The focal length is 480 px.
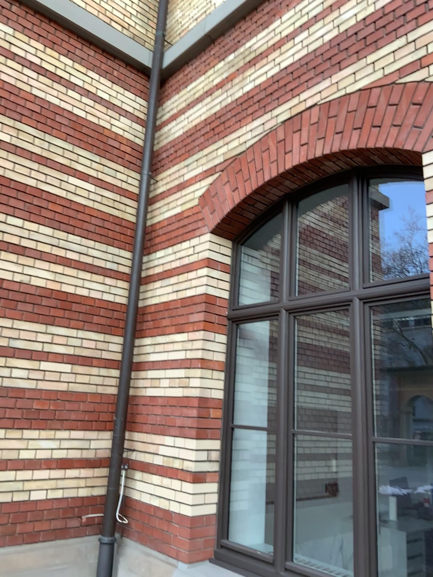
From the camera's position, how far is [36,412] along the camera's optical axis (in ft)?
11.7

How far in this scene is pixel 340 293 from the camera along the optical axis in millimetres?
3039

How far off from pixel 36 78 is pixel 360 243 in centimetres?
296

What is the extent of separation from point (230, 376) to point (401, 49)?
2.44m

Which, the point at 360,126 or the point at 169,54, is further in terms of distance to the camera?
the point at 169,54

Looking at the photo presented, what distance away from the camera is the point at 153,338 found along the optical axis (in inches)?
154

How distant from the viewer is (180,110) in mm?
4477

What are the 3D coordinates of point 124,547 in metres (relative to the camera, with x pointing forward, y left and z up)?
(3.60, 0.69, -1.99)

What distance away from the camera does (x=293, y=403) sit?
321cm

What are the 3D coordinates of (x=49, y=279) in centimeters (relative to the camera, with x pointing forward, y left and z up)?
(381, 132, 2)

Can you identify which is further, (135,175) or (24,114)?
(135,175)

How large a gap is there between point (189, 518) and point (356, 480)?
1.24m

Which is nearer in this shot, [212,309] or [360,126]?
[360,126]

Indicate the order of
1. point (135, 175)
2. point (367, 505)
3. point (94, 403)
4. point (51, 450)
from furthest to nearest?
1. point (135, 175)
2. point (94, 403)
3. point (51, 450)
4. point (367, 505)

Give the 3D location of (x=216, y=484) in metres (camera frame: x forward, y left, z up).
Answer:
(3.34, -0.01, -1.41)

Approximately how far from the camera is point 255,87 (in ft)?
12.0

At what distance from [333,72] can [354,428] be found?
2.20m

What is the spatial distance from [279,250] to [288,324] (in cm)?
54

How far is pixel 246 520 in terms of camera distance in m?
3.72

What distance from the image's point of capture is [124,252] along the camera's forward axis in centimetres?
425

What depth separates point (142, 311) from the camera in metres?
4.06

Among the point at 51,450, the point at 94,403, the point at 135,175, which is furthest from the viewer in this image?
the point at 135,175

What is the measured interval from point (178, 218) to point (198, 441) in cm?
183
